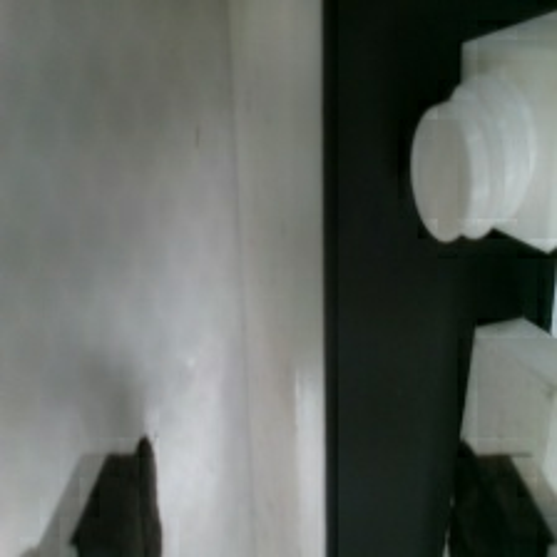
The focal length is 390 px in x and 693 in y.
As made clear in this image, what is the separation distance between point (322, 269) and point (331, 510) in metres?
0.05

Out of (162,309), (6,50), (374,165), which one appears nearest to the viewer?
(6,50)

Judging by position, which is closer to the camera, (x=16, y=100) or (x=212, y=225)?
(x=16, y=100)

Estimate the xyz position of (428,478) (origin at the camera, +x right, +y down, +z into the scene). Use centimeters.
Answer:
(5.5, 4.4, 14.9)

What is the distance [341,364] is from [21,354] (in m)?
0.08

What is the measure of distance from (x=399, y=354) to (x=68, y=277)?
0.10 m

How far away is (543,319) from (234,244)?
145mm

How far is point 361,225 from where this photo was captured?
0.374ft

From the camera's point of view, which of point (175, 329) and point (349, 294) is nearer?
point (175, 329)

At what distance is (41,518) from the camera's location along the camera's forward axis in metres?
0.08

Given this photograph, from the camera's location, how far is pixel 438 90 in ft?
0.39

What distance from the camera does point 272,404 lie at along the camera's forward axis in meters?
0.11

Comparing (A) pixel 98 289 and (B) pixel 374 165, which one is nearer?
(A) pixel 98 289

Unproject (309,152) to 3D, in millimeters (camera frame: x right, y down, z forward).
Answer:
(7, -18, 101)

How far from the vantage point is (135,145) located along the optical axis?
81 mm

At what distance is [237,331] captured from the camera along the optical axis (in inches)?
3.91

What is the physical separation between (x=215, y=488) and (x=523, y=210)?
0.09 meters

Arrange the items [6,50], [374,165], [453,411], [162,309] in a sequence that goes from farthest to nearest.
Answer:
1. [453,411]
2. [374,165]
3. [162,309]
4. [6,50]

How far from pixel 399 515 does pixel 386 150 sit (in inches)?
3.04

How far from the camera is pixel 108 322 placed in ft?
0.28

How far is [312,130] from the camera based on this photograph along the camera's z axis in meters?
0.10

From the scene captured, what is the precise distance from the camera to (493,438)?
0.14 metres

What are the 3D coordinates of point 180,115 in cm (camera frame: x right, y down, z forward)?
(-2.2, -1.9, 8.5)
